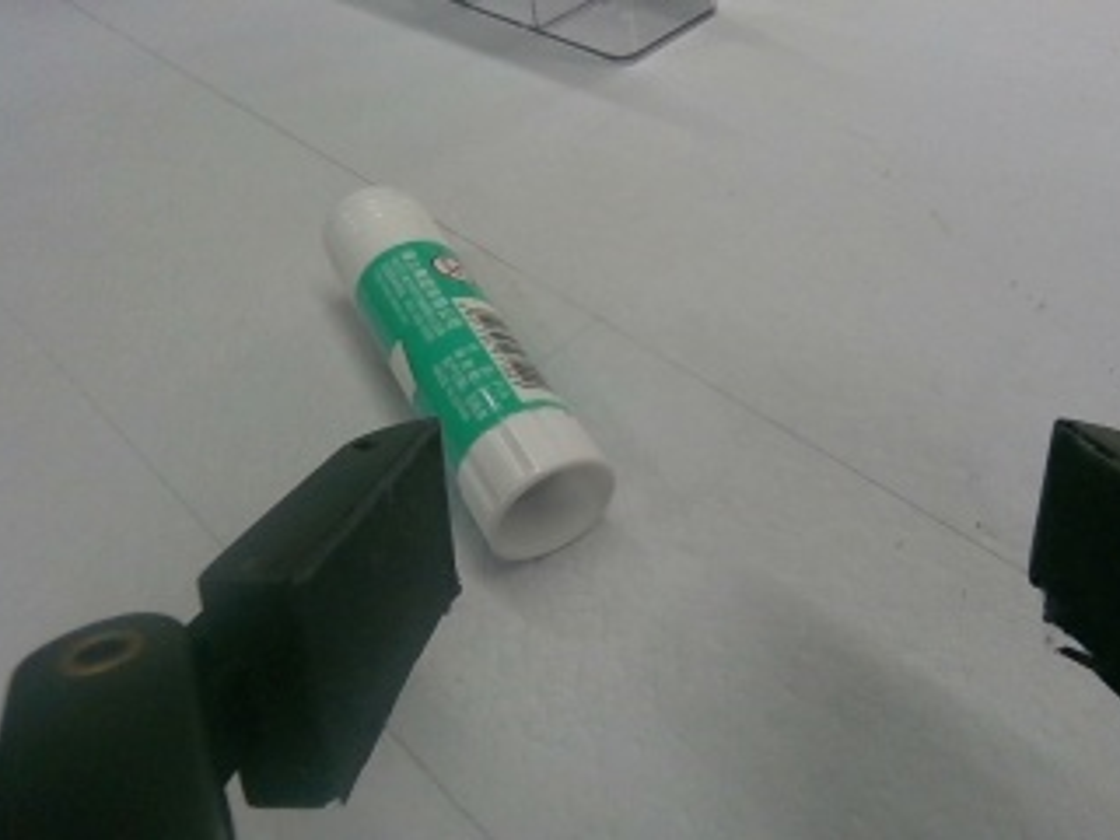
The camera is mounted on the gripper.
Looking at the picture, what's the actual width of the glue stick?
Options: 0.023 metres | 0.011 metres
0.023 metres
